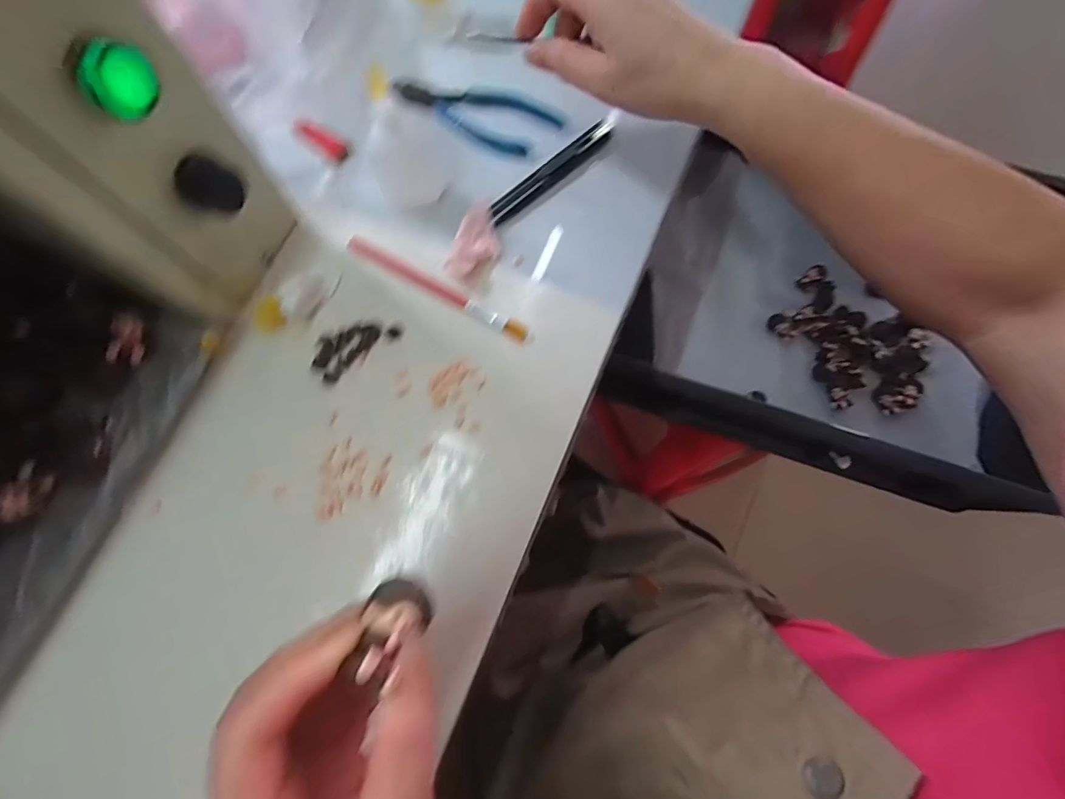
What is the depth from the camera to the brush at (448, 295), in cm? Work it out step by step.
Edge pixels: (348, 242), (527, 336)
Actual size parallel to the image plane ≈ 14.0 cm
Size in the image = √((527 − 348)² + (336 − 242)²) = 202 px
Focal length ≈ 480 px
Distance = focal length × actual size / size in the image = 480 × 14.0 / 202 = 33.3 cm
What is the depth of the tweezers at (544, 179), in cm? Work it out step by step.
Edge pixels: (491, 219), (615, 124)
Actual size parallel to the image plane ≈ 11.6 cm
Size in the image = √((615 − 491)² + (219 − 124)²) = 156 px
Distance = focal length × actual size / size in the image = 480 × 11.6 / 156 = 35.7 cm
